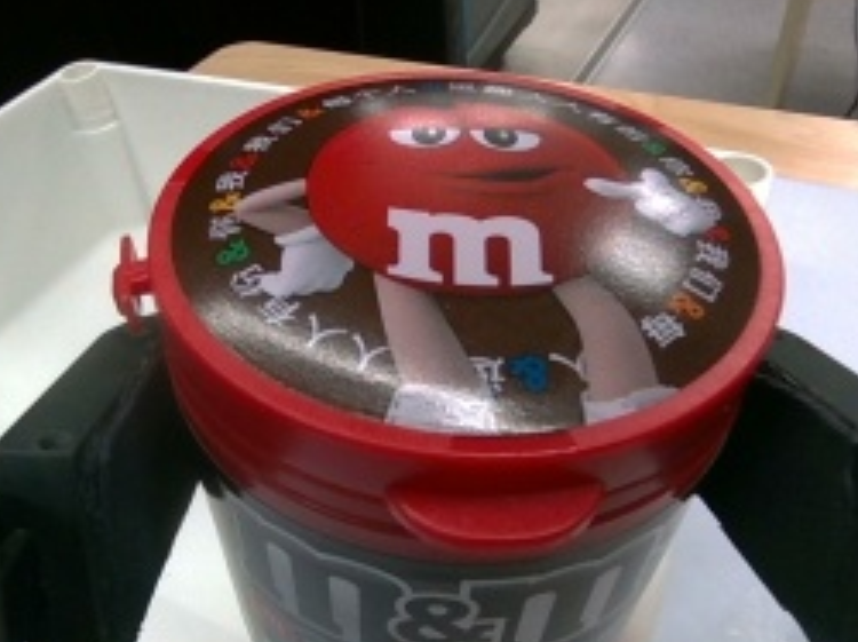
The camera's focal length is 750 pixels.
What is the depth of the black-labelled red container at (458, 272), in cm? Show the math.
Actual size ≈ 6.0 cm
Edge pixels: (149, 237), (671, 518)
Size in the image = sqrt((671 - 149)^2 + (518 - 237)^2) = 593 px
Distance from the camera = focal length * actual size / size in the image = 750 * 6.0 / 593 = 7.6 cm
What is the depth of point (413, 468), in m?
0.06
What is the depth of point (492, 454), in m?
0.06
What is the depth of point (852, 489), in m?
0.07
